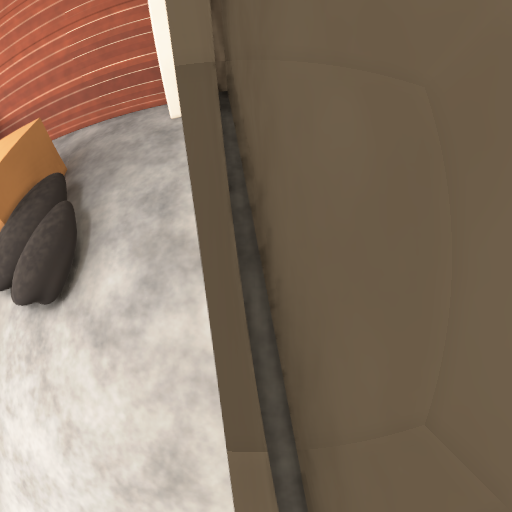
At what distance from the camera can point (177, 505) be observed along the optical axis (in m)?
0.538

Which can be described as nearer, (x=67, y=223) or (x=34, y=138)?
(x=67, y=223)

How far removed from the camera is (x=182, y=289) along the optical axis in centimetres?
102.6

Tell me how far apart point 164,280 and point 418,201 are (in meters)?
1.068

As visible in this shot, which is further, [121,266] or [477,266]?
[121,266]

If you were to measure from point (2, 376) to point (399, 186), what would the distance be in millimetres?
1698

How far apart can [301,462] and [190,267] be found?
893 mm

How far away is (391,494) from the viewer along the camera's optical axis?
121mm

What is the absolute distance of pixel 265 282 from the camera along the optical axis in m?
1.025

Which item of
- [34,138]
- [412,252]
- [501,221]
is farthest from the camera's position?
[34,138]

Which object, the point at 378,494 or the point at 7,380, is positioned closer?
the point at 378,494

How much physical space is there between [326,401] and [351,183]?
30.6cm

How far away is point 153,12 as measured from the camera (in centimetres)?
107.8

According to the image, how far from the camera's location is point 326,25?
0.144 m

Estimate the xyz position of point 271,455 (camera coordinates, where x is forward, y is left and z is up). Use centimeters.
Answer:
(66.6, -5.3, -68.6)

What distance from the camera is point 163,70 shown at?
1.514 m

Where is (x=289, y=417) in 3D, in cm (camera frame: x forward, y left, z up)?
(74.3, -11.7, -56.6)

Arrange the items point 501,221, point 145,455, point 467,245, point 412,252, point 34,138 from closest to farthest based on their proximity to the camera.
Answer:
point 501,221 < point 467,245 < point 412,252 < point 145,455 < point 34,138

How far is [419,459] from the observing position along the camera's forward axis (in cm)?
10.1

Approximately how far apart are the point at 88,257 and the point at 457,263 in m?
1.427

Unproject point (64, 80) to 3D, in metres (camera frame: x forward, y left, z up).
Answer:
(1.548, 1.947, 1.784)

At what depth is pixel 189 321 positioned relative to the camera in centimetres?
94.8

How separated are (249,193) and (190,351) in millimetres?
790
